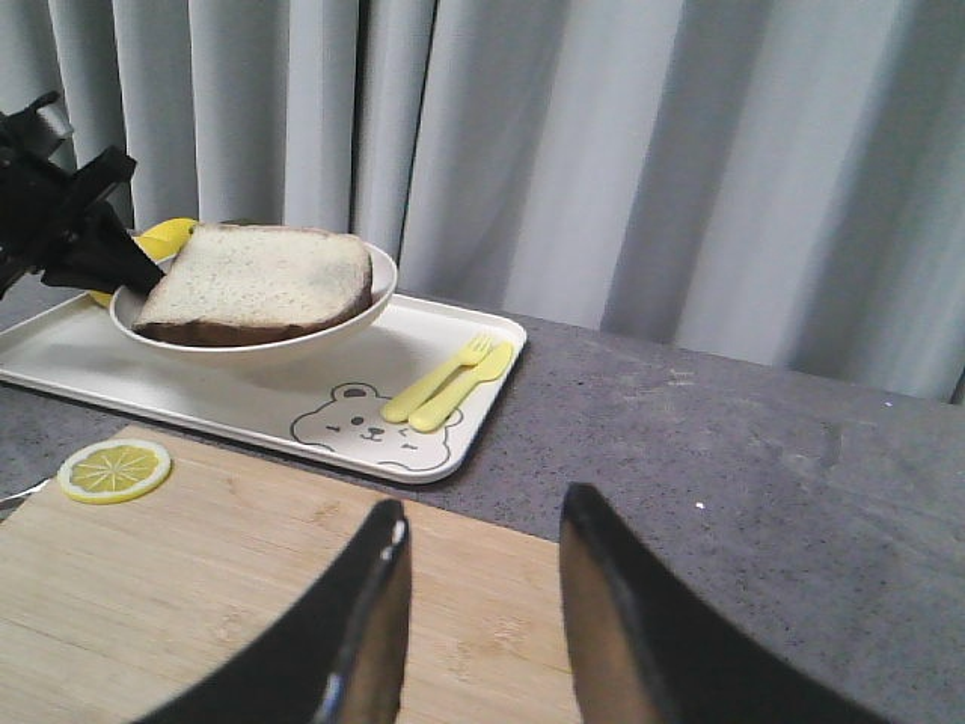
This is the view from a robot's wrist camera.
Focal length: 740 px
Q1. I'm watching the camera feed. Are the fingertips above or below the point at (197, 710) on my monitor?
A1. Above.

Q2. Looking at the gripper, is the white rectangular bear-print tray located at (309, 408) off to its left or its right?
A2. Left.

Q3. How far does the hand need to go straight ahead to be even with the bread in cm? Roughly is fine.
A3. About 39 cm.

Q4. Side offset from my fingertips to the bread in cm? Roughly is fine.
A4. Left 16 cm.

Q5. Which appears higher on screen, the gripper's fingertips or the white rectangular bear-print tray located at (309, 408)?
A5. The white rectangular bear-print tray located at (309, 408).

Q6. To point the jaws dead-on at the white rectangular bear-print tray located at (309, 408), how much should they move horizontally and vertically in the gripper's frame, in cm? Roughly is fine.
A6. Left 13 cm / down 16 cm.

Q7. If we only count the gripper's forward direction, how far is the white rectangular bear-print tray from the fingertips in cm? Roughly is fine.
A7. About 39 cm.

